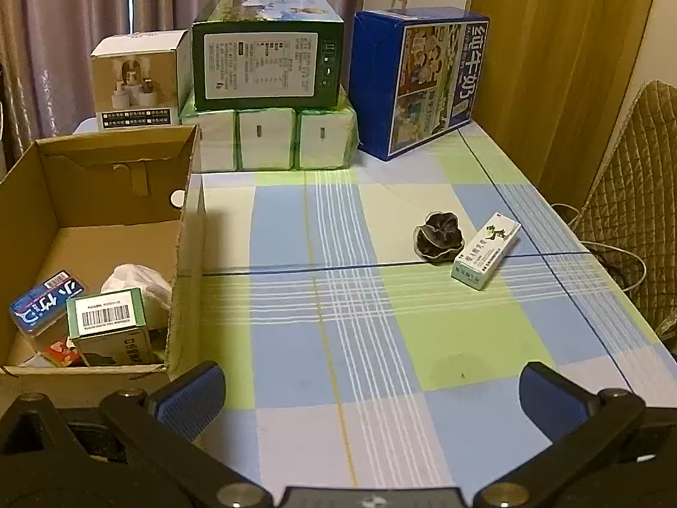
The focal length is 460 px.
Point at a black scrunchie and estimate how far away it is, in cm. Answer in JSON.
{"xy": [437, 235], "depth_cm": 52.4}
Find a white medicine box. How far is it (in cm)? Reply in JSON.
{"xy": [486, 250], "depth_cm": 52.2}
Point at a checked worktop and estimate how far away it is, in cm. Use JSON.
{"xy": [362, 344], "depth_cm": 42.8}
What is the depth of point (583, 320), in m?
0.485
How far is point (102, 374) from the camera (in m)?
0.209
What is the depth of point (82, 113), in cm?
141.8
